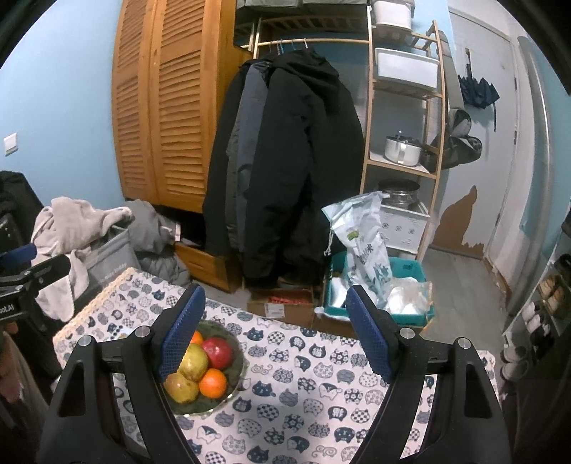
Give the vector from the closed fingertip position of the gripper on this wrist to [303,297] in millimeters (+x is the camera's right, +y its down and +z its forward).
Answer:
(111, 239, 750)

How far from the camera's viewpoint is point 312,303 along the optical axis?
32.26 inches

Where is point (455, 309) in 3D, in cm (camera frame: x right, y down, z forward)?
(103.3, 45.4, 89.2)

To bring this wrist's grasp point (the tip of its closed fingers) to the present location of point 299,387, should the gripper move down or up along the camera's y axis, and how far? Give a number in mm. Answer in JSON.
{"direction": "down", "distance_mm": 268}

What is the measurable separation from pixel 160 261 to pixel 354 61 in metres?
1.328

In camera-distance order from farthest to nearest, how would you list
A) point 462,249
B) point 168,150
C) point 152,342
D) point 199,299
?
point 462,249 > point 168,150 > point 199,299 > point 152,342

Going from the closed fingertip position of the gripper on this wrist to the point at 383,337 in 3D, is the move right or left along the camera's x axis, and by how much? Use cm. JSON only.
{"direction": "right", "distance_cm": 4.0}

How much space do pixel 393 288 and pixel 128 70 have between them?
4.785 feet

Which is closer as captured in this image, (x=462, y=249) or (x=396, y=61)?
(x=396, y=61)

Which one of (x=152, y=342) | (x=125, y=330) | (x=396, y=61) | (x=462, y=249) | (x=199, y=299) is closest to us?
(x=152, y=342)

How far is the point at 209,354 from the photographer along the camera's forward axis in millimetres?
367

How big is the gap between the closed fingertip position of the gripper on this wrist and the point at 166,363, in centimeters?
7.9

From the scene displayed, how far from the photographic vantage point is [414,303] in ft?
1.793

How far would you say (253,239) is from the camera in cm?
67.4

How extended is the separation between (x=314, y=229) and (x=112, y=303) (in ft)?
2.213

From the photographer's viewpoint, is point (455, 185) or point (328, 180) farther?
point (455, 185)

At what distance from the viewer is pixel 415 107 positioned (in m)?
0.753

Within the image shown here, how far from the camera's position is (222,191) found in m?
0.702

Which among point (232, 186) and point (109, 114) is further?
point (109, 114)

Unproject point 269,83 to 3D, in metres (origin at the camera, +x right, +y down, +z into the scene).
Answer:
(-0.018, -0.443, 0.555)

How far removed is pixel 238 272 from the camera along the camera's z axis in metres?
1.050

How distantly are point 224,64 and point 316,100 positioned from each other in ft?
1.171

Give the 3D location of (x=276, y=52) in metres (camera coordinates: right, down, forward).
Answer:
(0.002, -0.733, 0.688)

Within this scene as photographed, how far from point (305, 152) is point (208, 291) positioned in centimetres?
84.2

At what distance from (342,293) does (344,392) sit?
34.1 centimetres

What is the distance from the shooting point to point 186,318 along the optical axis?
8.7 cm

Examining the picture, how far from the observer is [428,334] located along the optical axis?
0.799 m
